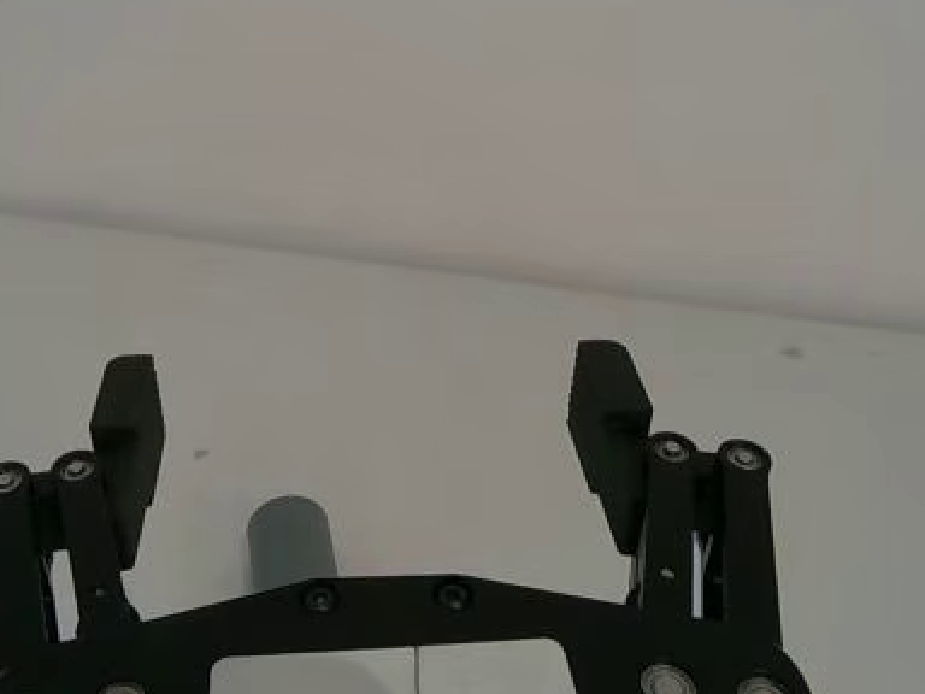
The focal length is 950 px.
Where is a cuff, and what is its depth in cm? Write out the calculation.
Location: (285, 545)
Edge pixels: (248, 548), (328, 532)
Size in the image = √((328 - 248)² + (548 - 532)²) = 82 px
True size ≈ 2.5 cm
Depth = focal length × true size / size in the image = 950 × 2.5 / 82 = 29.0 cm
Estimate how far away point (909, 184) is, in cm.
41.4
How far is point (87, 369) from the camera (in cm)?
39.3
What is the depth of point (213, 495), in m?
0.34
